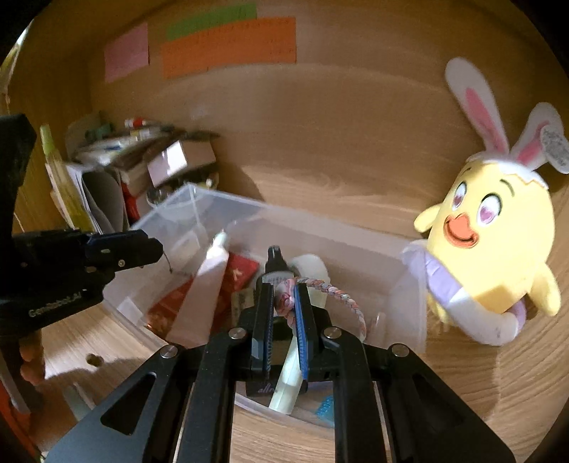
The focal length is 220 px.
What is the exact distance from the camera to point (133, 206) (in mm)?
272

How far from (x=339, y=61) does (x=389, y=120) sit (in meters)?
0.089

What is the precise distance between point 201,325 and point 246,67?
0.283 meters

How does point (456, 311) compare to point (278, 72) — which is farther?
point (278, 72)

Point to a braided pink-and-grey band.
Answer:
[346,301]

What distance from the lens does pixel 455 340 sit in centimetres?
16.2

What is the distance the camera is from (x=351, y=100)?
0.668 feet

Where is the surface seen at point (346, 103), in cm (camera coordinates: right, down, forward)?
(7.5, -15.0, 20.7)

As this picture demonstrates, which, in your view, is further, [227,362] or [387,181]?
[387,181]

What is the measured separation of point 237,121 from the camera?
0.859 ft

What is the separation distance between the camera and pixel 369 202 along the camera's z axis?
0.909 feet

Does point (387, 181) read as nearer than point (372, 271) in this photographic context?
No

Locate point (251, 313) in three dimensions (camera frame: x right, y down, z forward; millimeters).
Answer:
(-13, 35, 95)

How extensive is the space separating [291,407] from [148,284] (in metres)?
0.186

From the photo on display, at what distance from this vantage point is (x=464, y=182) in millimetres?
149

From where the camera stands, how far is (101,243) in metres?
0.112

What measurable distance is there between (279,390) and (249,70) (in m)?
0.319

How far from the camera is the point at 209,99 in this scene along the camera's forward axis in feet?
0.819
